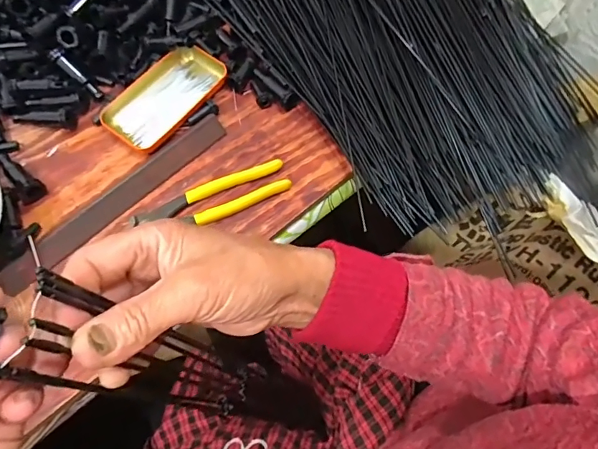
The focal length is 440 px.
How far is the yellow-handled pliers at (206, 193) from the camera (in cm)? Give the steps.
Edges: (131, 224), (281, 160)
True size across the view ≈ 17.2 cm
Size in the image = √((281 - 131)² + (224 - 160)²) = 163 px
Depth = focal length × true size / size in the image = 440 × 17.2 / 163 = 46.4 cm
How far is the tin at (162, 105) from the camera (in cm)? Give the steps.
Edges: (119, 138), (213, 56)
True size across the view ≈ 14.7 cm
Size in the image = √((213 - 119)² + (138 - 56)²) = 125 px
Depth = focal length × true size / size in the image = 440 × 14.7 / 125 = 51.7 cm
